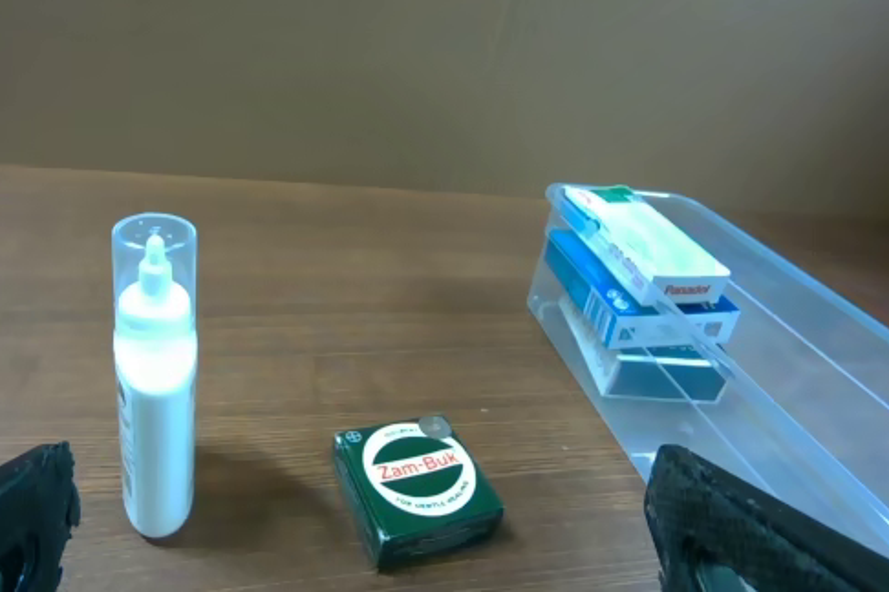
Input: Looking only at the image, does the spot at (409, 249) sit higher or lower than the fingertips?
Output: Higher
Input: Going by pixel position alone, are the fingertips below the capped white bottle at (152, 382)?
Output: Yes
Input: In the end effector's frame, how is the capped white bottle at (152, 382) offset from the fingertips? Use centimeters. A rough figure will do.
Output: Left by 8 cm / down by 6 cm / forward by 10 cm
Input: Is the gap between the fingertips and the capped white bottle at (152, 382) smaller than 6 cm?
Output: No
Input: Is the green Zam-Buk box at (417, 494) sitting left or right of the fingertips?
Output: Right
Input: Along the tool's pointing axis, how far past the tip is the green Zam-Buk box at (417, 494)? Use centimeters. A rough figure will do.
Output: 13 cm
